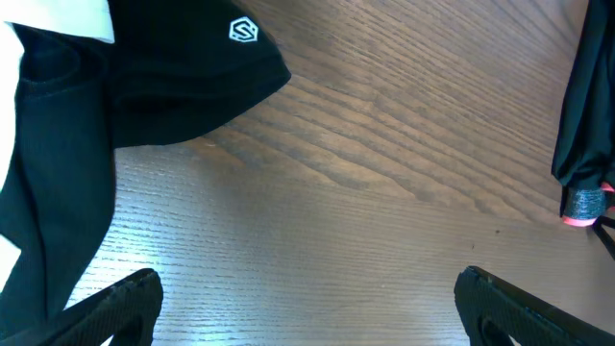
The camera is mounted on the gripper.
What is the remaining forward travel for the fingers to reach the small white logo at (x=244, y=29), in inches?
~5.5 inches
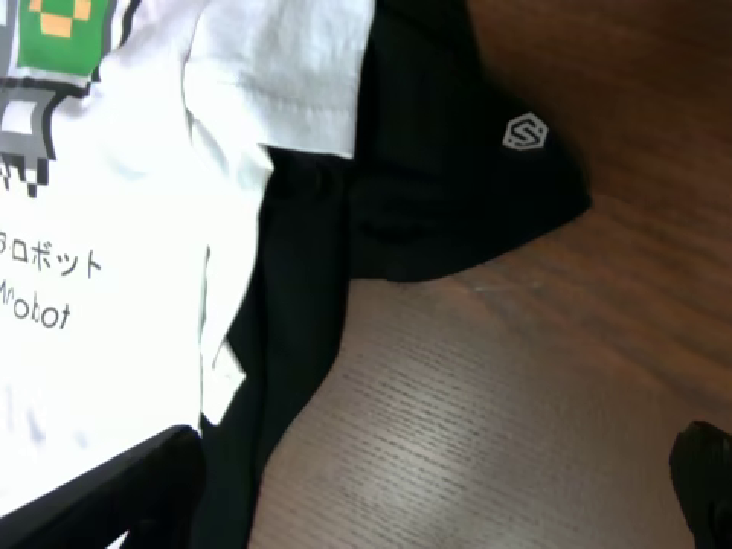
What is the remaining forward travel for the fingers to reach the black garment at (x=403, y=214), in inches?
~5.2 inches
